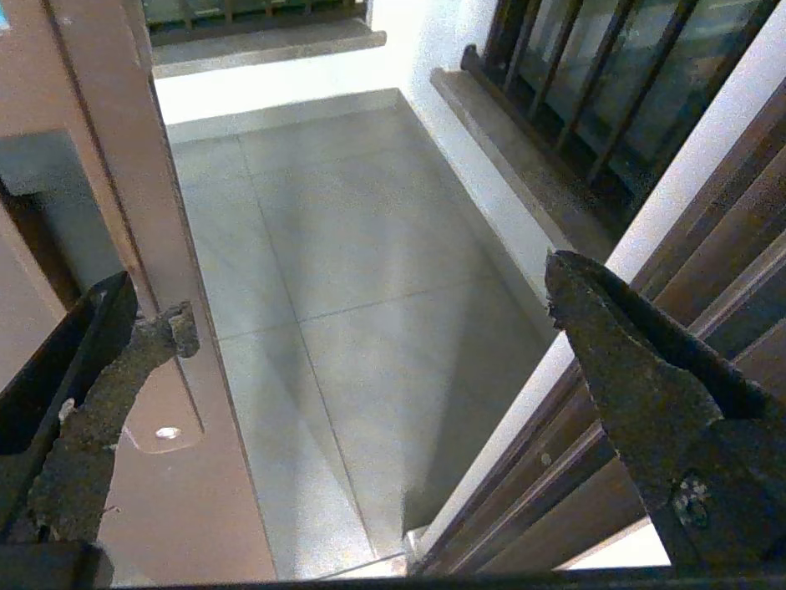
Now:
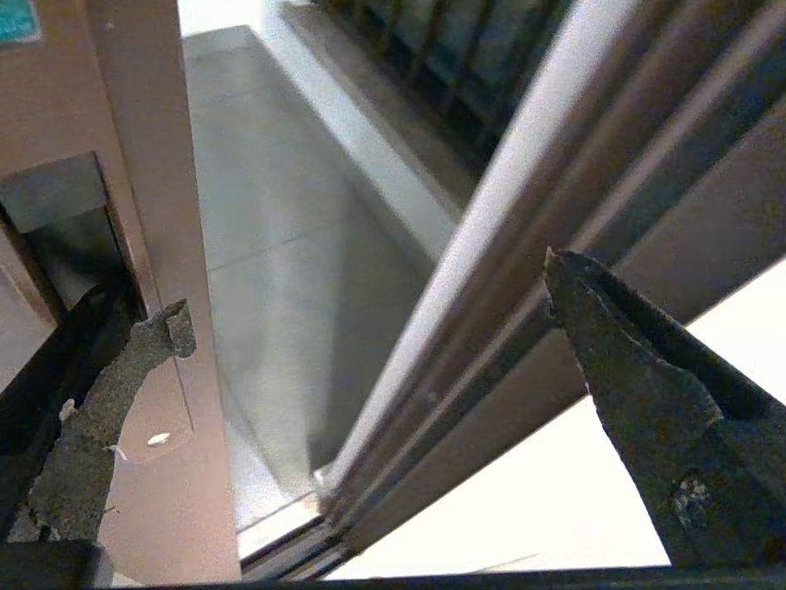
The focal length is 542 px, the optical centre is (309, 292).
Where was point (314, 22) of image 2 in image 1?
[463, 88]
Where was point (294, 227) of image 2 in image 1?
[418, 282]
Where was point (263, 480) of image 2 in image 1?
[353, 530]
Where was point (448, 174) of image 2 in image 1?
[588, 244]
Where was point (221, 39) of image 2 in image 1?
[370, 100]
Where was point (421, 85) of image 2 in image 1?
[567, 153]
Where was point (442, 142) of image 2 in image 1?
[585, 211]
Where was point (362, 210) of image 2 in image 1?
[491, 273]
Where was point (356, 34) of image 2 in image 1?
[504, 101]
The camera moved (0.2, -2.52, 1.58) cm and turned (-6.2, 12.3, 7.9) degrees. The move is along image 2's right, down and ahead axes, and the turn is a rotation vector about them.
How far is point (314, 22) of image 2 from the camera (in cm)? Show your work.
Same point in image 1: (463, 88)
Lens distortion: small
Without the rotation = (463, 88) rotated by (6.2, -12.3, -7.9) degrees = (314, 14)
Shift in y = 14 - 22 = -8 px, too small to triangulate
Estimated depth ≈ 114.8 cm
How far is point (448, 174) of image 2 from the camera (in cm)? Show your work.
Same point in image 1: (588, 244)
Lens distortion: small
Without the rotation = (588, 244) rotated by (6.2, -12.3, -7.9) degrees = (445, 162)
Shift in y = 162 - 174 = -12 px
Pixels from centre = 162 - 292 = -130 px
Depth = (focal length · move down - pixels from centre · move ahead) / shift = (542 · (-2.52) - (-130) · 1.58) / (-12) = (-1365.84 - (-205.4)) / (-12) = -1160.44 / (-12) = 96.7 cm
